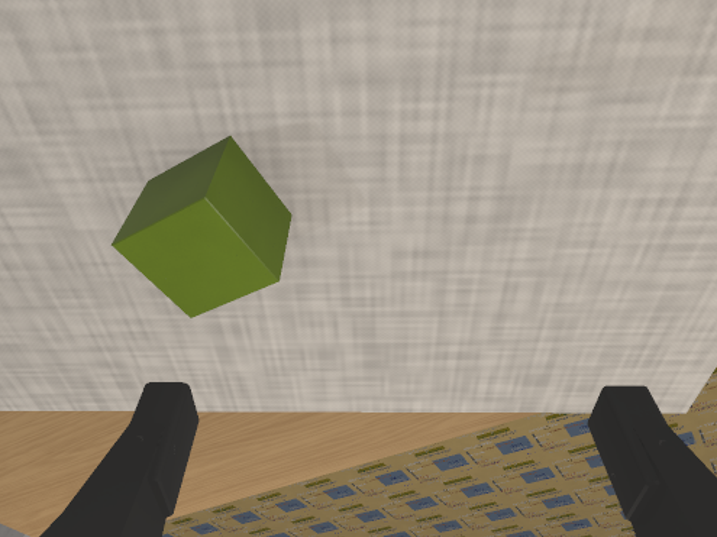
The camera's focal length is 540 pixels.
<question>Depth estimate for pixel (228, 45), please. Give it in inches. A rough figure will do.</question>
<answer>9 in, roughly.</answer>
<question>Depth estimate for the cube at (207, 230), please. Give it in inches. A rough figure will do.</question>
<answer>9 in, roughly.</answer>
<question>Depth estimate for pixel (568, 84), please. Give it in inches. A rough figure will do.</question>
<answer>9 in, roughly.</answer>
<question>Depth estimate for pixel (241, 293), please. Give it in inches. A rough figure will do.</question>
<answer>10 in, roughly.</answer>
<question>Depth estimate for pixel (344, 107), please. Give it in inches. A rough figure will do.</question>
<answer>9 in, roughly.</answer>
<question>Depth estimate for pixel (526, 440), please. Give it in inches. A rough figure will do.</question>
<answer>73 in, roughly.</answer>
